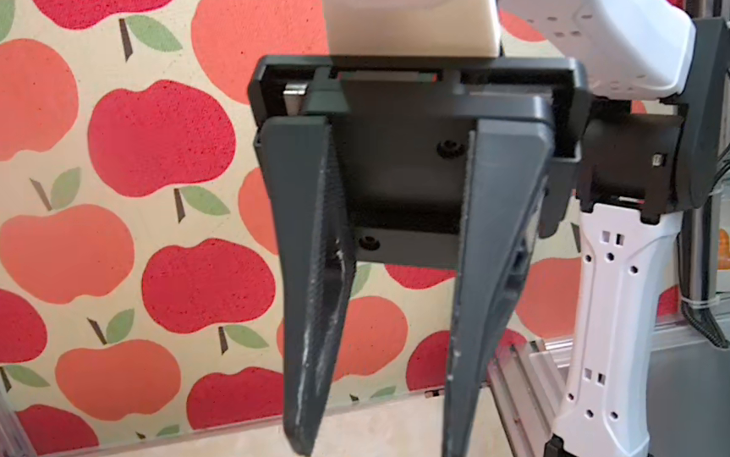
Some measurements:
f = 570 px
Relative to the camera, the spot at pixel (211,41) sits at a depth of 65 cm.
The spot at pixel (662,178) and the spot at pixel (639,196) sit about 2 cm from each other.
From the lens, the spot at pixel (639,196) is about 44 cm away.
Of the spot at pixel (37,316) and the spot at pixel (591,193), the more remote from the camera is the spot at pixel (37,316).
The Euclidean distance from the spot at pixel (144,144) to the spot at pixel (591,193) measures 52 cm.
